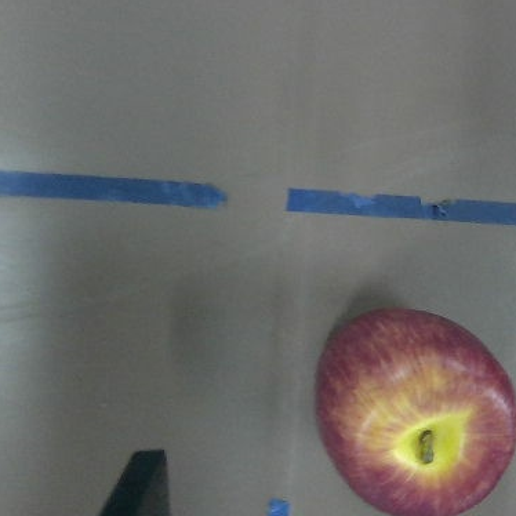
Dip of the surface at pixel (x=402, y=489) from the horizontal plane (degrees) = 7
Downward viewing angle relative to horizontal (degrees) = 80
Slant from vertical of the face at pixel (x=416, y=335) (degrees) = 16
